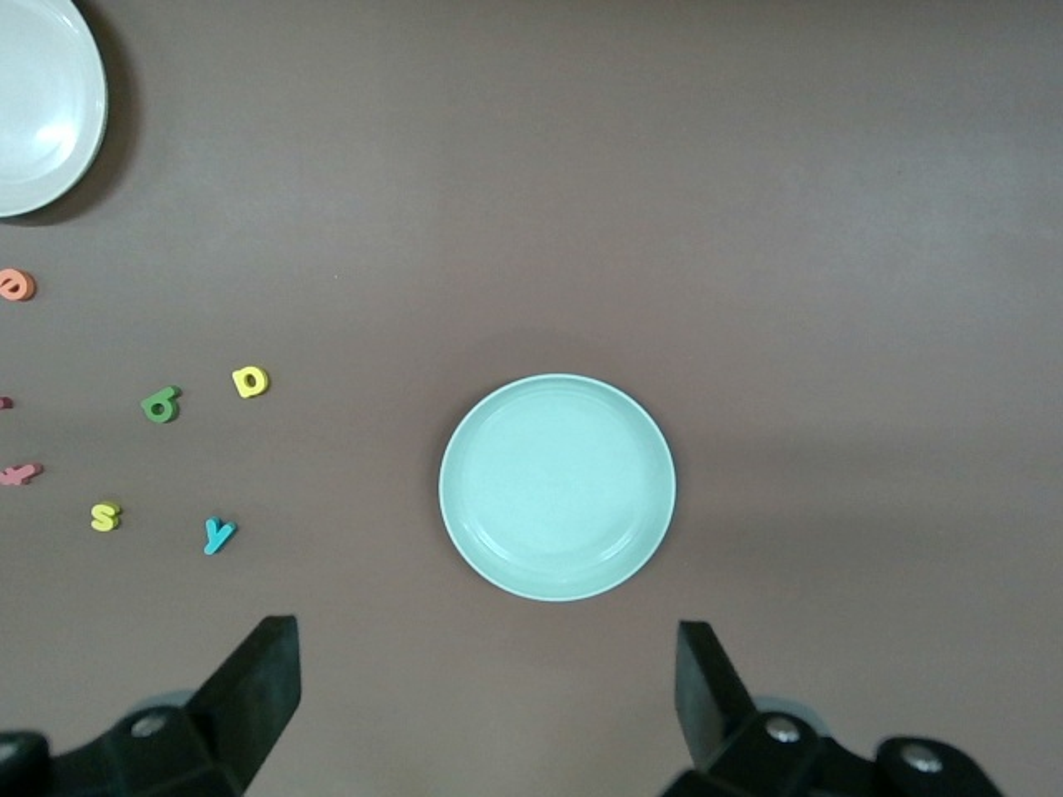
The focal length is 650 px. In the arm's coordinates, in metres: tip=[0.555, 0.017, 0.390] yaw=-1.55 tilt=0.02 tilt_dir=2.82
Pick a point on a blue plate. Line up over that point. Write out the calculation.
Blue plate: at (558, 472)
Spot straight below the gripper: (521, 410)
Gap right in the image: about 0.031 m
Gap up in the image: about -0.056 m
Image right, in the arm's axes = (cos(yaw), sin(yaw)) = (cos(-1.55), sin(-1.55)) = (0.021, -1.000)
Image up, in the arm's axes = (-sin(yaw), cos(yaw)) = (1.000, 0.021)
Move = gap right * image right + gap up * image up = 0.031 * (0.021, -1.000) + (-0.056) * (1.000, 0.021) = (-0.055, -0.032) m
New position = tip + move = (0.555, 0.017) + (-0.055, -0.032) = (0.500, -0.015) m
Distance to move = sqrt((-0.055)^2 + (-0.032)^2) = 0.064 m
Already lined up (within 0.02 m)? 0.064 >= 0.02, so no
